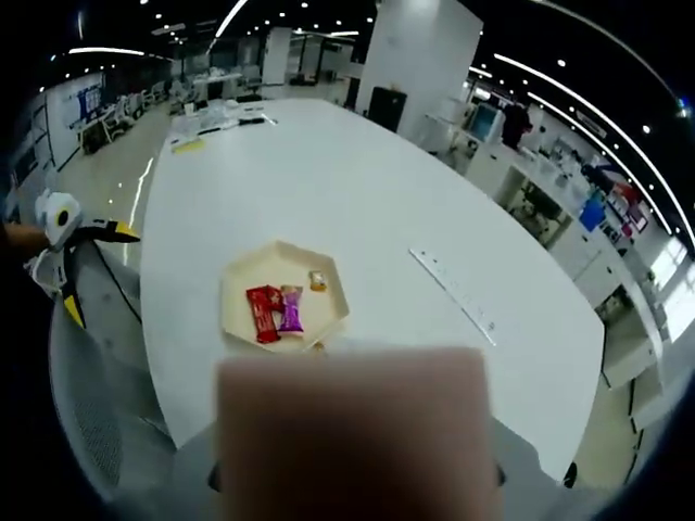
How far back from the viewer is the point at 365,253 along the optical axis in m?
0.476

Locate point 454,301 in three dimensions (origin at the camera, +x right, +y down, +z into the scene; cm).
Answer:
(20.8, 9.3, 43.5)

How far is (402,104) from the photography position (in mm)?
2308

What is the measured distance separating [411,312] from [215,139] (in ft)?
3.208

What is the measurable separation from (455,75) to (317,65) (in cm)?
461.3

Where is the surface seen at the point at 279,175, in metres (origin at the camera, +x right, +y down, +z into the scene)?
(-0.214, -0.237, 0.622)

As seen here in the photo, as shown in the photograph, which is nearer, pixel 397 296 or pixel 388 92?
pixel 397 296

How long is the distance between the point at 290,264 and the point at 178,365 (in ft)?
0.889

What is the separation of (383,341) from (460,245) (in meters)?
0.358

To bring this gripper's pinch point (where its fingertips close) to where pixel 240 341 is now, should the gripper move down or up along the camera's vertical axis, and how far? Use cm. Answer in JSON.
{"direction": "down", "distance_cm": 7.4}

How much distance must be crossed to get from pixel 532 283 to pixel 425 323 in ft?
1.406

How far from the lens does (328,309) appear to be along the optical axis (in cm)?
36.5

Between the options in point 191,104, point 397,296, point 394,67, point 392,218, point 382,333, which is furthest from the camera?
point 394,67

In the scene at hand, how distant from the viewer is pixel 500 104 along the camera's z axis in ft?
10.884

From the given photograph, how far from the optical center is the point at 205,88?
3185 mm

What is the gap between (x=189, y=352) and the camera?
26.5 cm

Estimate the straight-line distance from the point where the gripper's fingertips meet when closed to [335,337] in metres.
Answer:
0.229

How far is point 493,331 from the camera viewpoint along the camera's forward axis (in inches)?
15.67

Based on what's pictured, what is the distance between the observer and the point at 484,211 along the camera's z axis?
0.742 meters

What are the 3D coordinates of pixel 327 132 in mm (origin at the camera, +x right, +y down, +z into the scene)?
(-117, -567, 948)

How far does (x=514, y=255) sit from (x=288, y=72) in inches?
276.03

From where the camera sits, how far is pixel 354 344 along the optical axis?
34.0cm

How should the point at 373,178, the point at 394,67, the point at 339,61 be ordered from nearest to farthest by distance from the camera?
the point at 373,178
the point at 394,67
the point at 339,61

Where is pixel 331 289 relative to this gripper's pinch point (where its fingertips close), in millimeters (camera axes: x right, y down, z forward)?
(-47, 1, 258)

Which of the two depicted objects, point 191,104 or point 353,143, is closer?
point 353,143

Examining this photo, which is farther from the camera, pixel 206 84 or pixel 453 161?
pixel 206 84

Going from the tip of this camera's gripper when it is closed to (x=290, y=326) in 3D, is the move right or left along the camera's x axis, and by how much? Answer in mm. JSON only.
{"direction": "left", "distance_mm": 103}
